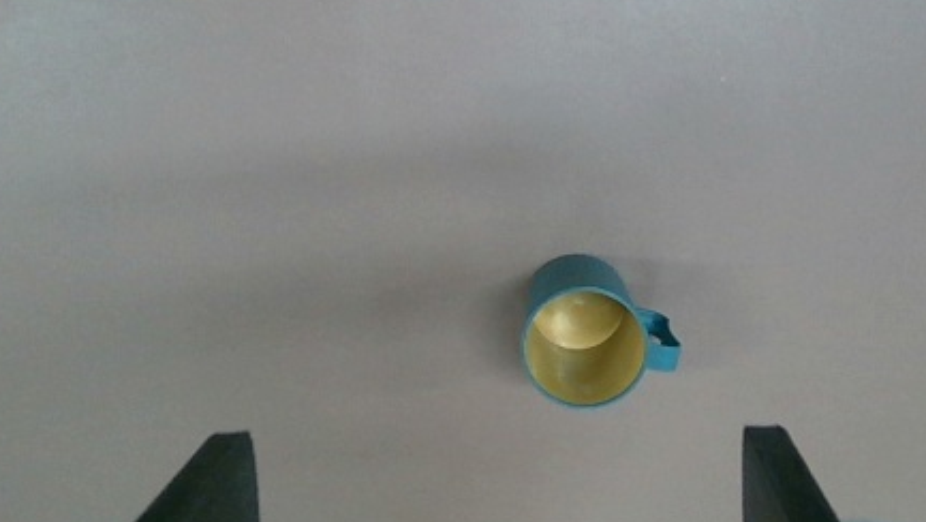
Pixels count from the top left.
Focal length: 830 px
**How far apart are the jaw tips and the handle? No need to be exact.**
About 39 cm.

